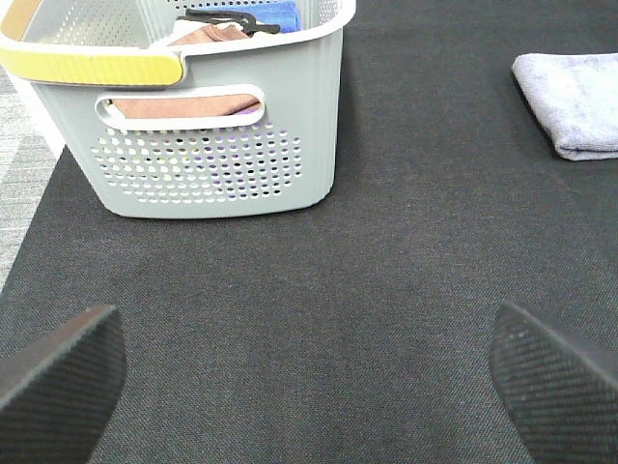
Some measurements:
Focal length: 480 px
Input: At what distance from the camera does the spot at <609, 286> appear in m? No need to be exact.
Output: 0.39 m.
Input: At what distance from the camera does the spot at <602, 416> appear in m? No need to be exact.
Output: 0.08 m.
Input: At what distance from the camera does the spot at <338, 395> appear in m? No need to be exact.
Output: 0.34 m.
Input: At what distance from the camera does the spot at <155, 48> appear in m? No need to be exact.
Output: 0.30 m.
